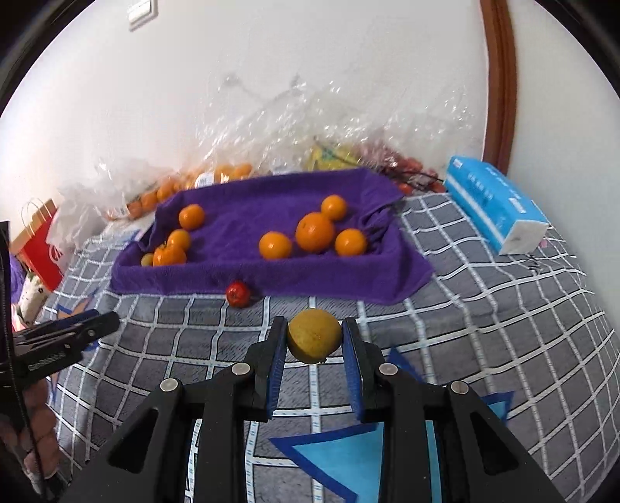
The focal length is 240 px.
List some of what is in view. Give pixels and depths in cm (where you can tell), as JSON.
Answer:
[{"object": "small yellow fruit", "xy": [146, 258], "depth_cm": 25.6}, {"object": "red paper bag", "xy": [37, 240]}, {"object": "purple towel", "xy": [240, 201], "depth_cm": 36.8}, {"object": "blue tissue pack", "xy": [491, 201], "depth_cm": 22.0}, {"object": "yellow-green round fruit", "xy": [315, 340], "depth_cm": 10.4}, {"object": "small red fruit", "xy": [238, 293], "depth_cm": 20.7}]

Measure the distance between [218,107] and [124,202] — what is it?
10.00 inches

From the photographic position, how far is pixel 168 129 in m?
0.417

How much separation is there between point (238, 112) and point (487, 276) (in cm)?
46.7

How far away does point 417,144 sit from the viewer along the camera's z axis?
14.71 inches

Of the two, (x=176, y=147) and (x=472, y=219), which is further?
(x=176, y=147)

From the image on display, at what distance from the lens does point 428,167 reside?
0.359m

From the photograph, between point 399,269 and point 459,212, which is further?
point 459,212

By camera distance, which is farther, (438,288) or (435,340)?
(438,288)

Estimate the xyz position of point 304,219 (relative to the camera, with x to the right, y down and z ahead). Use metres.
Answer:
(-0.010, -0.047, 0.251)

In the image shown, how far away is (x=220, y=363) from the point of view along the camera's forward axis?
0.174m

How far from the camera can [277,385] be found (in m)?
0.080

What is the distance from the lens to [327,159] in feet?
1.217

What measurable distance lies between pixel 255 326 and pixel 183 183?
0.408m

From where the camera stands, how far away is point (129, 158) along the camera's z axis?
0.334m

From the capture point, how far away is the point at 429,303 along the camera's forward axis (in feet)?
0.628

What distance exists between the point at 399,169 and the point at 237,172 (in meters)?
0.287

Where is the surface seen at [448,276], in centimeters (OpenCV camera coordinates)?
(13.7, 1.3, 21.6)
